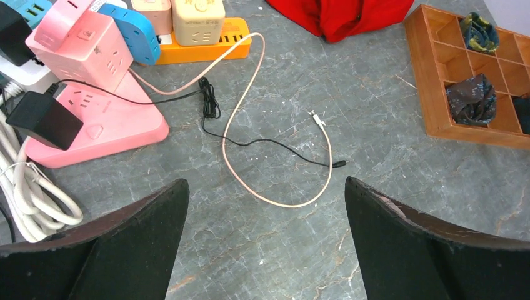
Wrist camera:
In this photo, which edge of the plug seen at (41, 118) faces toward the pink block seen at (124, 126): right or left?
Right

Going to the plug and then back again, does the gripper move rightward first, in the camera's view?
No

